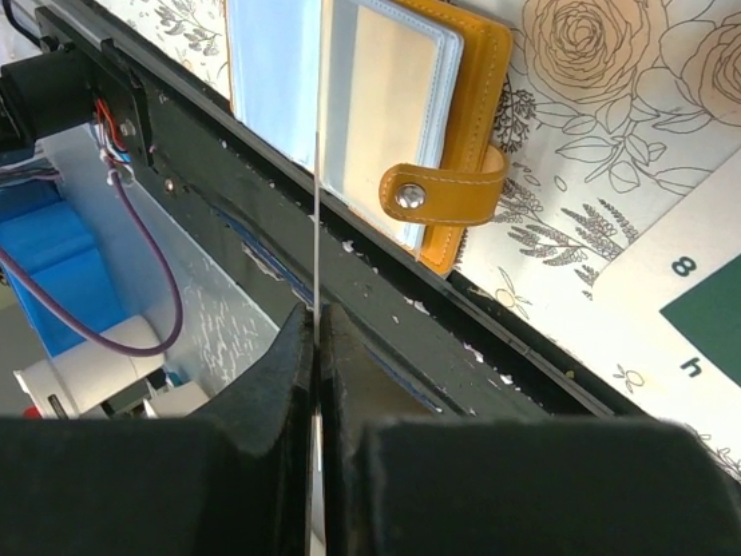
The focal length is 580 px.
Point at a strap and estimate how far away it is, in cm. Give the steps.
Position in the image: (460, 194)
Edges: (381, 205), (503, 182)
Apparent span = sqrt((503 - 381)^2 + (205 - 182)^2) = 124 px
Actual span: about 4.0 cm
Distance from the camera = focal length * actual span / apparent span = 580 * 4.0 / 124 = 18.7 cm
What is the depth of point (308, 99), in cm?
25.9
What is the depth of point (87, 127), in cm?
58.6
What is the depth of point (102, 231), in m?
0.738
